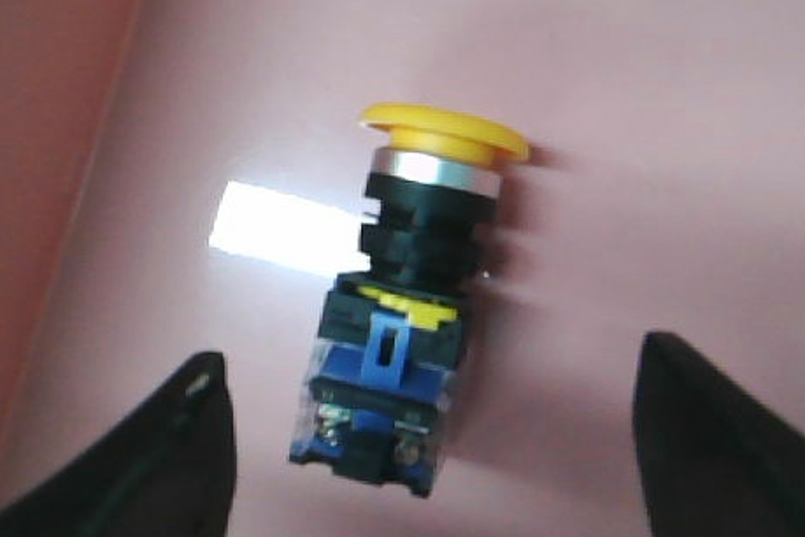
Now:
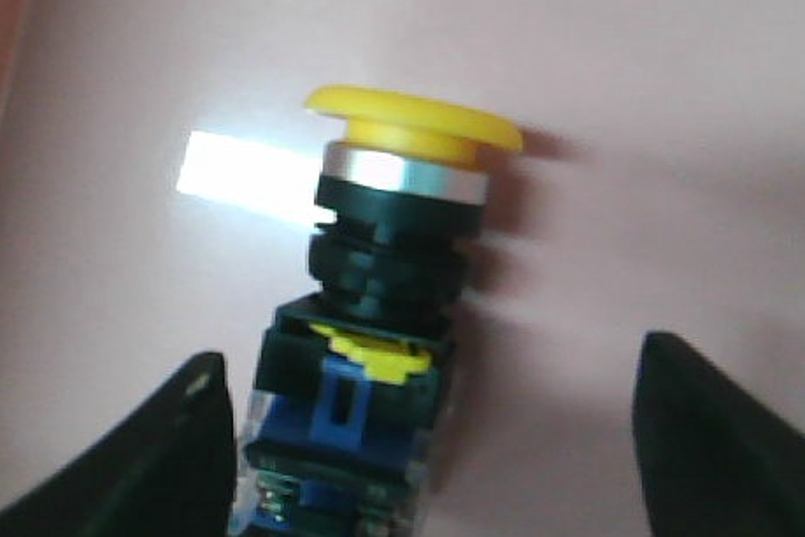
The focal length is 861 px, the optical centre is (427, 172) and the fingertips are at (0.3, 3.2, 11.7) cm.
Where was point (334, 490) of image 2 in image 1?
[378, 417]
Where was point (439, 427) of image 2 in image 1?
[462, 371]
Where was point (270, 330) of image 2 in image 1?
[331, 292]
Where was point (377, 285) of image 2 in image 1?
[415, 257]
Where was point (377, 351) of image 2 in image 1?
[417, 302]
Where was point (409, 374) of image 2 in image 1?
[441, 322]
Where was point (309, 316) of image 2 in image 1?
[361, 282]
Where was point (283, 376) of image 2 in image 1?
[340, 327]
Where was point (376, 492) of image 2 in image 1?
[412, 418]
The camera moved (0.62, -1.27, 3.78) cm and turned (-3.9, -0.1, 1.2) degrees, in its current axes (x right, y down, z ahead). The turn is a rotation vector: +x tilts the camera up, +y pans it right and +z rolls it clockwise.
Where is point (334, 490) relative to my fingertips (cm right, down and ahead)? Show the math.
Match in image 1: (378, 417)
Lens distortion: small
With the camera's turn undone = (378, 417) rotated by (3.9, 0.1, -1.2) degrees = (385, 356)
Shift in y = 356 - 490 = -134 px
Pixels from centre = 356 - 172 = 184 px
Depth = (focal length × move down - pixels from centre × move ahead) / shift = (861 × (-1.27) - 184 × 3.78) / (-134) = (-1093.47 - 695.52) / (-134) = -1788.99 / (-134) = 13.4 cm
Right of the camera = (x - centre x) × depth / focal length = (334 - 427) × 13.4 / 861 = -1.4 cm
Down from the camera = (y - centre y) × depth / focal length = (490 - 172) × 13.4 / 861 = 4.9 cm
Offset = (right, down, depth) - fingertips = (-1.4, 4.9, 13.4) - (0.3, 3.2, 11.7) = (-1.7, 1.7, 1.7) cm
Between the fingers? no
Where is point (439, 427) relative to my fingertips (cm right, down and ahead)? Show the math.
Match in image 1: (462, 371)
Lens distortion: small
With the camera's turn undone = (462, 371) rotated by (3.9, 0.1, -1.2) degrees = (467, 309)
Shift in y = 309 - 427 = -118 px
Pixels from centre = 309 - 172 = 137 px
Depth = (focal length × move down - pixels from centre × move ahead) / shift = (861 × (-1.27) - 137 × 3.78) / (-118) = (-1093.47 - 517.86) / (-118) = -1611.33 / (-118) = 13.7 cm
Right of the camera = (x - centre x) × depth / focal length = (439 - 427) × 13.7 / 861 = 0.2 cm
Down from the camera = (y - centre y) × depth / focal length = (427 - 172) × 13.7 / 861 = 4.1 cm
Offset = (right, down, depth) - fingertips = (0.2, 4.1, 13.7) - (0.3, 3.2, 11.7) = (-0.1, 0.9, 2.0) cm
Between the fingers? no
